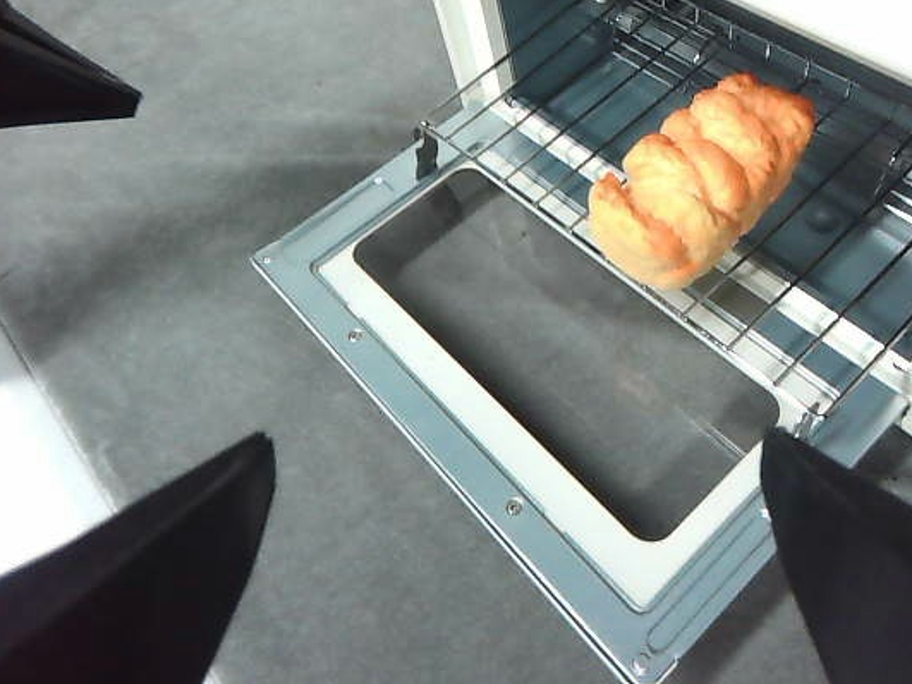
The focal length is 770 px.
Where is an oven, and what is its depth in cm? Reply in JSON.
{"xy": [593, 408], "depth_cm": 39.6}
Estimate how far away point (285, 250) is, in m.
0.443
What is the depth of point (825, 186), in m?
0.414
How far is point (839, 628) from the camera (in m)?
0.098
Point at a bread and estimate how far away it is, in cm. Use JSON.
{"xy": [706, 176], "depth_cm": 32.4}
